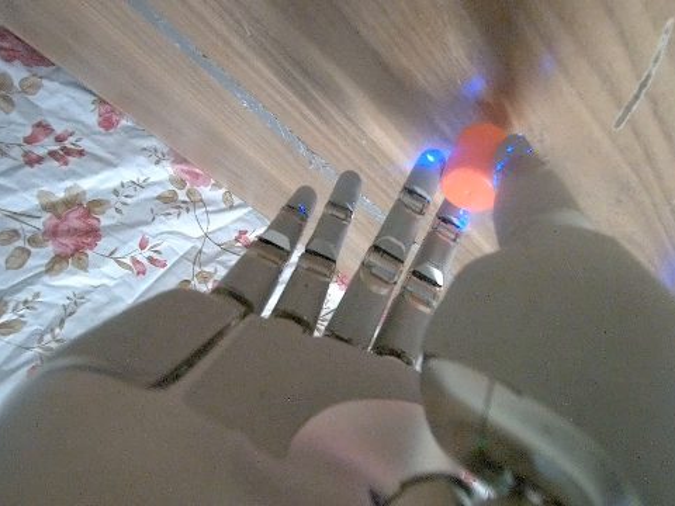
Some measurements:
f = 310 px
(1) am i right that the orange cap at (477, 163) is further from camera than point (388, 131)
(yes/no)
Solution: no
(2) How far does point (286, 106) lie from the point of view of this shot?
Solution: 8.7 inches
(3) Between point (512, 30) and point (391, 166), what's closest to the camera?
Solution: point (512, 30)
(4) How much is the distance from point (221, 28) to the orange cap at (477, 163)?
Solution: 6.4 inches
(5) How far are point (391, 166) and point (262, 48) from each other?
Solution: 3.9 inches
